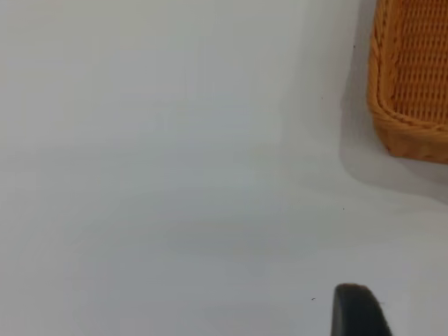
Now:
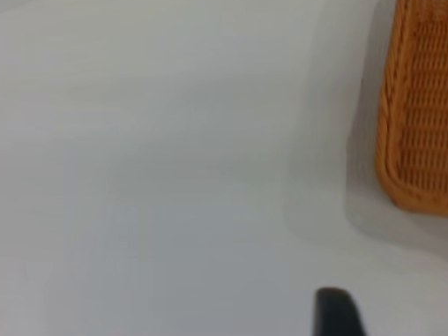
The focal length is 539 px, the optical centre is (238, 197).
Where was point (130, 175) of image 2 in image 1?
[130, 134]
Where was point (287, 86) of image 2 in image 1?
[281, 53]
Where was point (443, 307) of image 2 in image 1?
[442, 247]
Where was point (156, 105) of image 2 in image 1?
[155, 72]
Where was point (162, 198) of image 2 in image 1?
[161, 155]
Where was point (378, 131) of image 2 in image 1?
[370, 71]
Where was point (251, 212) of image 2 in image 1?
[249, 165]
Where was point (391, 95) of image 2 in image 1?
[380, 39]
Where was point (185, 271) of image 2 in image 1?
[185, 220]
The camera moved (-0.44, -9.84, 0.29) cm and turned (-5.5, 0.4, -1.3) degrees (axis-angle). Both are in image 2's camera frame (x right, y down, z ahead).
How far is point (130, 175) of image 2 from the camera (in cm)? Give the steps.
Same point in image 1: (130, 134)
Lens distortion: small
With the camera's turn undone = (130, 134) rotated by (5.5, -0.4, 1.3) degrees = (126, 78)
Parallax in y = 78 - 175 = -97 px
Pixels from centre = 78 - 197 = -119 px
Depth = (focal length * move down - pixels from centre * move ahead) / parallax = (539 * (-9.84) - (-119) * 0.29) / (-97) = (-5303.76 - (-34.51)) / (-97) = -5269.25 / (-97) = 54.3 cm
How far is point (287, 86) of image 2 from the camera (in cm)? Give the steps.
Same point in image 1: (281, 53)
Lens distortion: small
With the camera's turn undone = (281, 53) rotated by (5.5, -0.4, 1.3) degrees = (282, -3)
Parallax in y = -3 - 86 = -89 px
Pixels from centre = -3 - 197 = -200 px
Depth = (focal length * move down - pixels from centre * move ahead) / parallax = (539 * (-9.84) - (-200) * 0.29) / (-89) = (-5303.76 - (-58)) / (-89) = -5245.76 / (-89) = 58.9 cm
